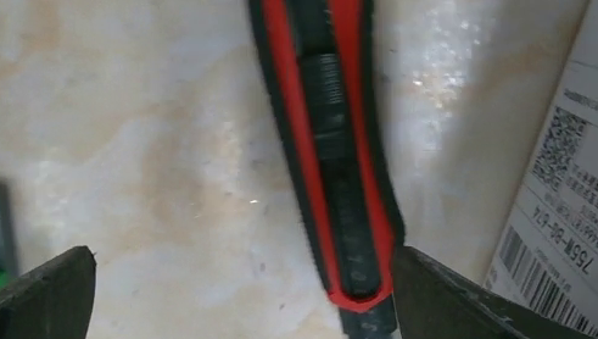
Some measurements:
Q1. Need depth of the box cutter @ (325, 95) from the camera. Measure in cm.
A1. Approximately 16.2 cm

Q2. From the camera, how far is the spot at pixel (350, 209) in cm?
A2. Approximately 17.5 cm

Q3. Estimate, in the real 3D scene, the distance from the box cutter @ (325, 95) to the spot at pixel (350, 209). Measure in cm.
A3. Approximately 3.8 cm

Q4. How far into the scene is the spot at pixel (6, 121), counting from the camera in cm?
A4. Approximately 18.5 cm

